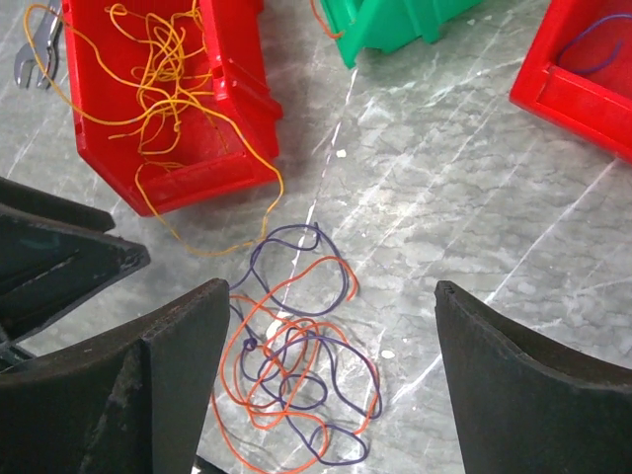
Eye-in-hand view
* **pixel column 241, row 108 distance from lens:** 10.6 in
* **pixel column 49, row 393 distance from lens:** 2.5 in
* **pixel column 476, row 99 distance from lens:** 10.6 in
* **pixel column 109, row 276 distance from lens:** 9.7 in
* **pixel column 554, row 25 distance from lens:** 7.7 in
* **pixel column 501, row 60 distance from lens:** 10.4 in
